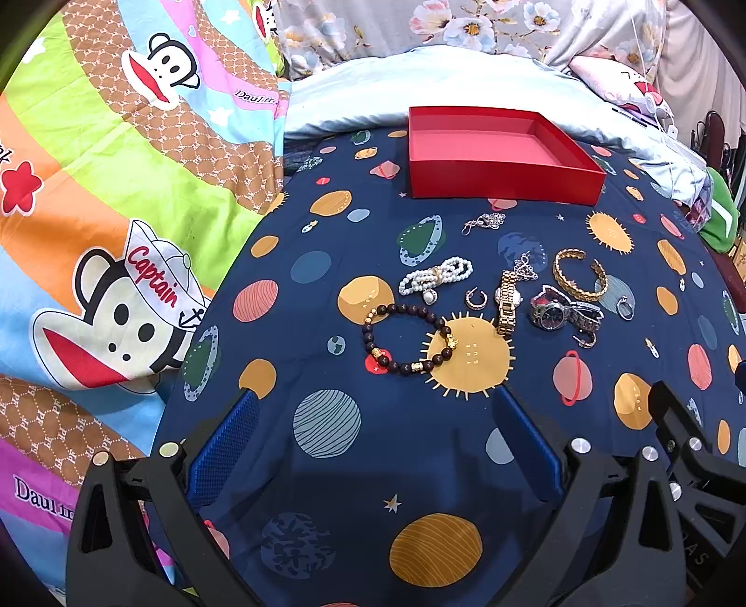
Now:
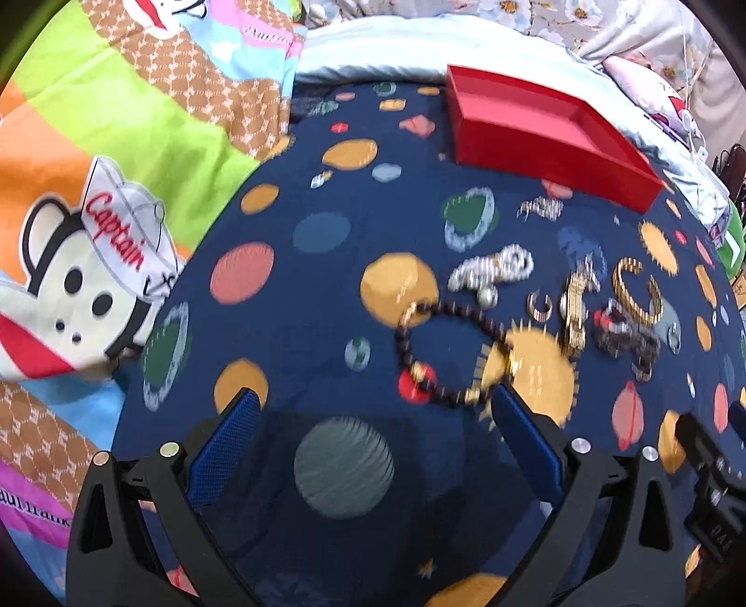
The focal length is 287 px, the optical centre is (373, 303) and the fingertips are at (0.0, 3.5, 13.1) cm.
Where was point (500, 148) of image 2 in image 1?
[445, 179]
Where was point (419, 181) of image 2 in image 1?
[383, 218]
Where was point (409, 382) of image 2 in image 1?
[372, 361]
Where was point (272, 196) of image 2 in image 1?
[274, 243]
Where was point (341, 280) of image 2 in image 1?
[324, 299]
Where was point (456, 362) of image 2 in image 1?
[406, 345]
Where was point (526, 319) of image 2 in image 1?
[465, 310]
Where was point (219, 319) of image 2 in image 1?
[241, 333]
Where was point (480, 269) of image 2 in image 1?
[422, 278]
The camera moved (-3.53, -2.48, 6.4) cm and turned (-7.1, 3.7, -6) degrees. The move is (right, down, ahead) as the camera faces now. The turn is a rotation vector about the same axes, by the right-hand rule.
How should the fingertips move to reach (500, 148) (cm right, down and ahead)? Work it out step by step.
Same point in image 1: (445, 179)
Lens distortion: too large to triangulate
Depth by eye ≈ 20.5 cm
Right of the camera ≈ 11.0 cm
Down from the camera ≈ -13.4 cm
From the fingertips = (right, down, depth) - fingertips = (11.0, -13.4, 20.5) - (0.0, 3.5, 13.1) = (11.0, -16.9, 7.4) cm
Would closing now pinch that exact spot? no
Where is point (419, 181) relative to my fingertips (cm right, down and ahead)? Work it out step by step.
Same point in image 1: (383, 218)
Lens distortion: too large to triangulate
Depth by eye ≈ 21.9 cm
Right of the camera ≈ 3.8 cm
Down from the camera ≈ -10.0 cm
From the fingertips = (right, down, depth) - fingertips = (3.8, -10.0, 21.9) - (0.0, 3.5, 13.1) = (3.8, -13.5, 8.8) cm
Would closing now pinch that exact spot? no
